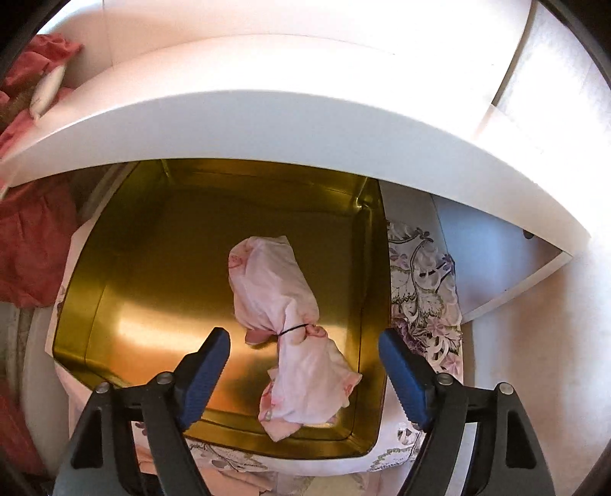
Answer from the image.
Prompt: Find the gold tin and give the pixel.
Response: <153, 267>

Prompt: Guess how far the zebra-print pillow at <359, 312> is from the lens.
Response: I can't answer that: there isn't a zebra-print pillow in the photo.

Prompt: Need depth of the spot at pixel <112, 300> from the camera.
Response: Somewhere near 19 cm.

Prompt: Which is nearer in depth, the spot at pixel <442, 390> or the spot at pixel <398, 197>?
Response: The spot at pixel <442, 390>.

